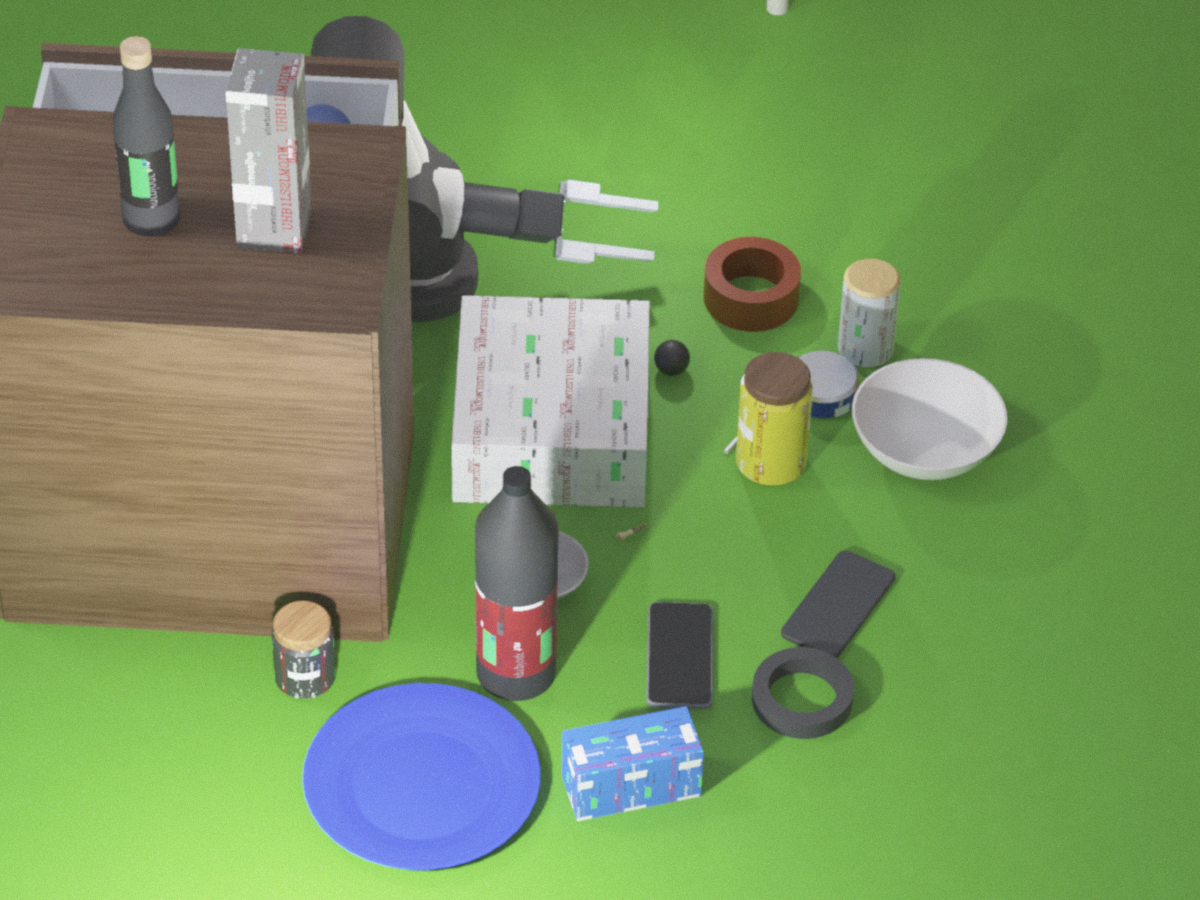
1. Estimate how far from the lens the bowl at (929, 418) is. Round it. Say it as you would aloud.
four hundred thirty-four centimetres
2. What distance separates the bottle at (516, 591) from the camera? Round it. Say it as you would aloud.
three hundred ninety-one centimetres
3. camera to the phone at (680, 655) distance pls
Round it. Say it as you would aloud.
four hundred eight centimetres
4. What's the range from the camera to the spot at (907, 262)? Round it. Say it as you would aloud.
four hundred fifty-three centimetres
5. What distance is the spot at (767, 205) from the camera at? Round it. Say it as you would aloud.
four hundred sixty centimetres
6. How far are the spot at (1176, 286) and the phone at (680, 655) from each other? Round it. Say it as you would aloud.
eighty-six centimetres
